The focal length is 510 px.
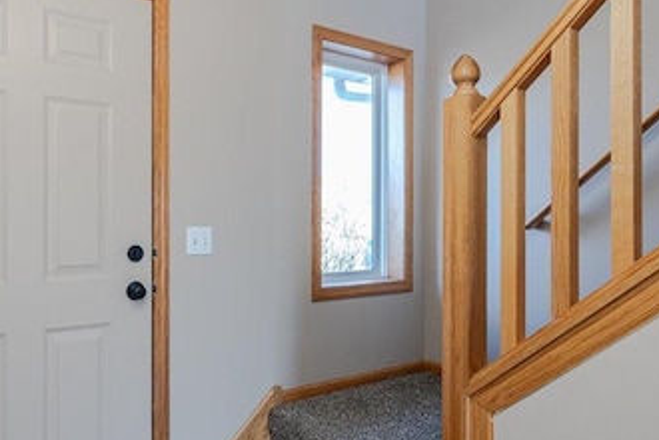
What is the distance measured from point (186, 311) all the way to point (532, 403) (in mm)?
1214

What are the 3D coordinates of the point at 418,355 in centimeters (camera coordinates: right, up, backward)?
(46, -75, -297)

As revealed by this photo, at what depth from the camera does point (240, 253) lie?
2.14 m

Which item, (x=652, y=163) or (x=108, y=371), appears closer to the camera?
(x=108, y=371)

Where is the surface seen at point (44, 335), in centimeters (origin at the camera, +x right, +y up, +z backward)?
(-97, -39, -162)

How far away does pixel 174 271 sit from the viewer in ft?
6.31

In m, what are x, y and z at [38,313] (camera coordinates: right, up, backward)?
(-0.99, -0.31, -1.60)

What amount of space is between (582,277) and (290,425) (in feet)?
4.69

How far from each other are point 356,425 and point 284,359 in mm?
430

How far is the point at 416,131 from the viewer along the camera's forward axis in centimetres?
293

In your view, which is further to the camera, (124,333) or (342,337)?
(342,337)

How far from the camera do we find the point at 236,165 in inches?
83.6

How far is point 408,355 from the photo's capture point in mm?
2917

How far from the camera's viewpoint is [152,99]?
1.86 m

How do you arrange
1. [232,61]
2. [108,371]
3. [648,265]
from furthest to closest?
[232,61]
[108,371]
[648,265]

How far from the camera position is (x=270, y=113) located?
2255 millimetres

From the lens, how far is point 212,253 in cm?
204

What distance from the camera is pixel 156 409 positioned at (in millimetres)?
1864

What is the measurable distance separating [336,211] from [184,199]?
0.98 metres

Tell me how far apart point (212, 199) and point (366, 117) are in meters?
1.18

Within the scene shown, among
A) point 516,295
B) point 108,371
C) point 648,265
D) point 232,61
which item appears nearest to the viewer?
point 648,265

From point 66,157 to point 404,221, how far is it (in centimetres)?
179

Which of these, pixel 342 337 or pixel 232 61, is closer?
pixel 232 61
